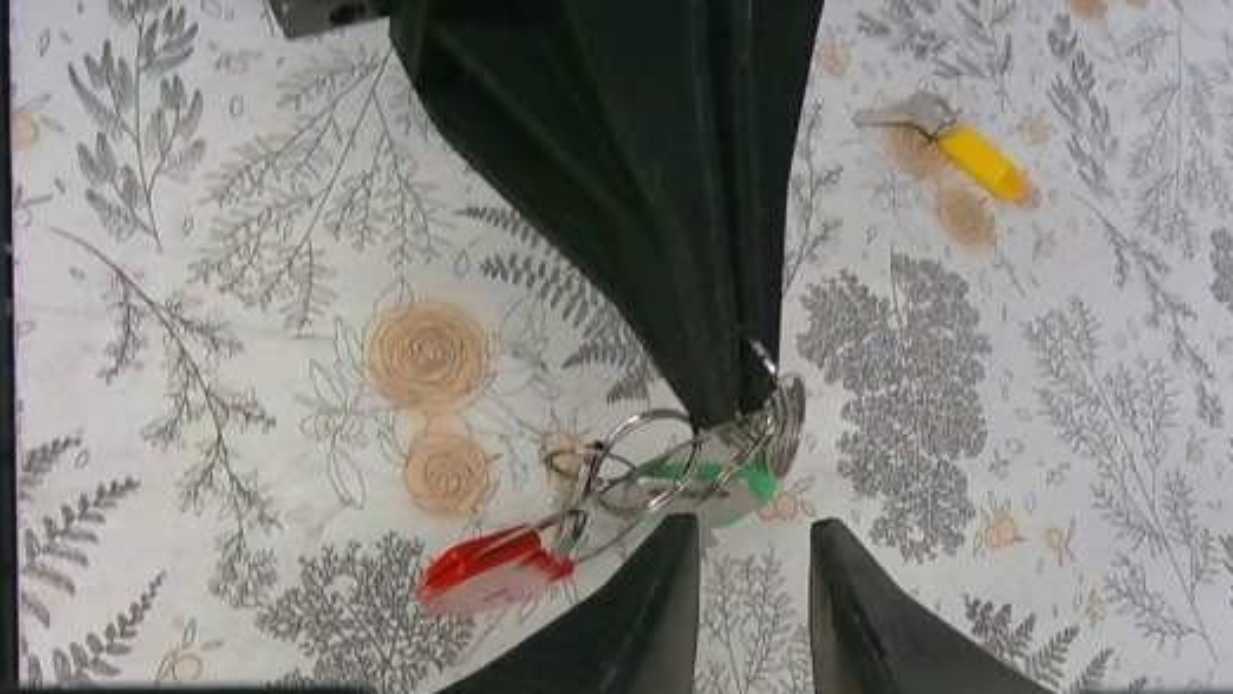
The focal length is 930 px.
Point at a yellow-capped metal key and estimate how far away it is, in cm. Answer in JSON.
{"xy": [981, 161], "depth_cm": 41.7}
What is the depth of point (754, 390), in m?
0.163
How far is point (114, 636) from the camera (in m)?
0.251
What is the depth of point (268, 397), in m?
0.283
